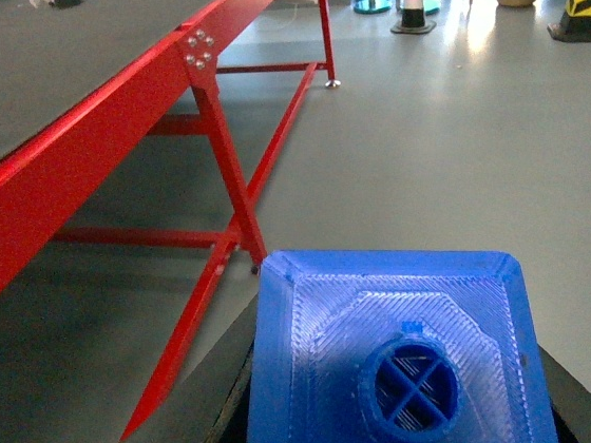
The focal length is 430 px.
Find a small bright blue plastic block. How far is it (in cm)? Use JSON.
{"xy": [394, 347], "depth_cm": 6.4}
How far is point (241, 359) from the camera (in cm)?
6.7
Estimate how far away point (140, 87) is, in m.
0.74
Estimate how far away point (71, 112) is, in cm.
61.9
